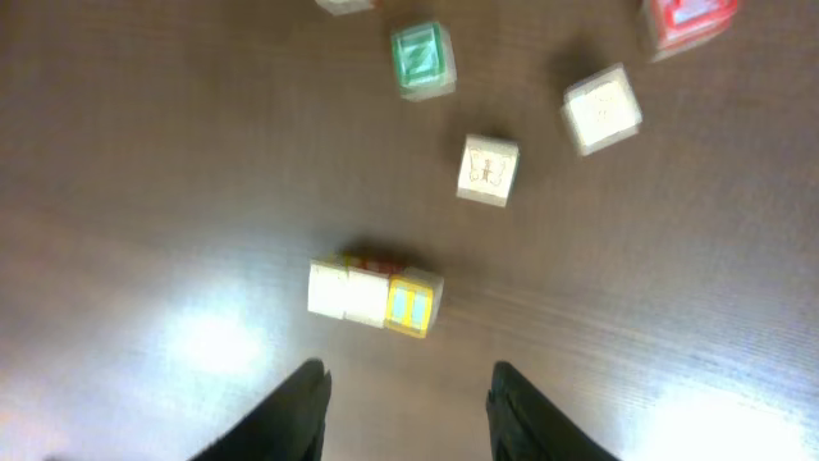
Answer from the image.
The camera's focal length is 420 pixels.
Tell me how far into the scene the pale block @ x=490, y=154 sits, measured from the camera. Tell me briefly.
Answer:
I'd estimate 24.6cm.
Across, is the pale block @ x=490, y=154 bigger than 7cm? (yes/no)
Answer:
no
